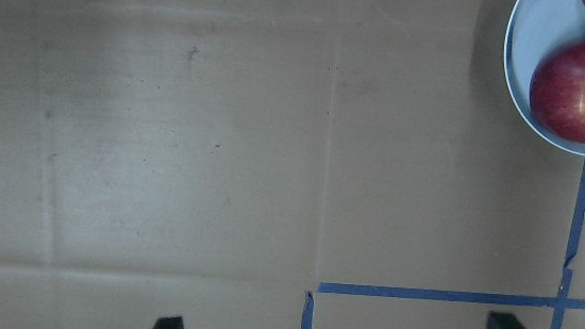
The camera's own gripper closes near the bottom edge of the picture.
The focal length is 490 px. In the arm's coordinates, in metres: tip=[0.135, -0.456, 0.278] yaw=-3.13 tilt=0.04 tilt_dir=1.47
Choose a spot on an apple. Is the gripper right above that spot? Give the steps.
Apple: pixel (583, 83)
Going straight down, the gripper lands at: (313, 168)
Gap right in the image ≈ 0.193 m
Gap up in the image ≈ 0.072 m
Image right, in the arm's axes = (cos(yaw), sin(yaw)) = (cos(-3.13), sin(-3.13)) = (-1.000, -0.012)
Image up, in the arm's axes = (-sin(yaw), cos(yaw)) = (0.012, -1.000)
Move = gap right · image right + gap up · image up = 0.193 · (-1.000, -0.012) + 0.072 · (0.012, -1.000) = (-0.192, -0.074) m
New position = tip + move = (0.135, -0.456) + (-0.192, -0.074) = (-0.057, -0.530) m
Distance to move = √((-0.192)² + (-0.074)²) = 0.206 m
Lined up (within 0.02 m)? 0.206 ≥ 0.02, so no
